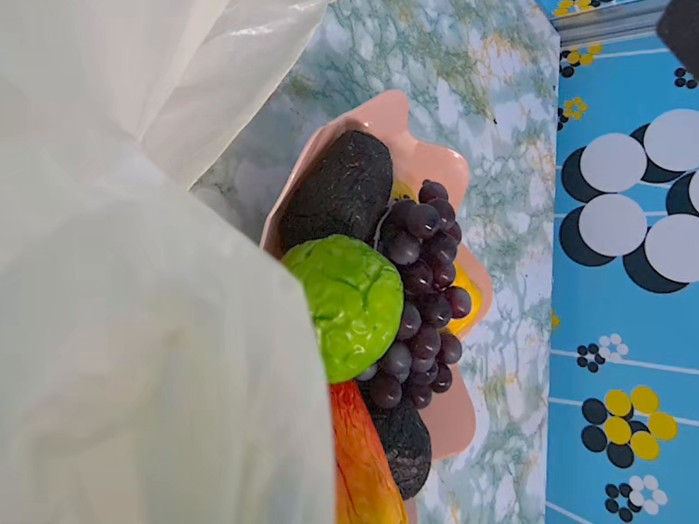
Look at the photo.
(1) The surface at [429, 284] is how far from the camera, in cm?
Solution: 36.0
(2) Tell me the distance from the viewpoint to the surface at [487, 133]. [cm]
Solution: 65.1
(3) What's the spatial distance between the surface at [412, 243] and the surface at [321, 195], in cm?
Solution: 5.7
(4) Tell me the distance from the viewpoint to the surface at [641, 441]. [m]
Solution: 0.789
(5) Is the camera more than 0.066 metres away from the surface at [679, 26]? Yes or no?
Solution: Yes.
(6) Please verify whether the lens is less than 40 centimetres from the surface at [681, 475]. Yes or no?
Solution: No.
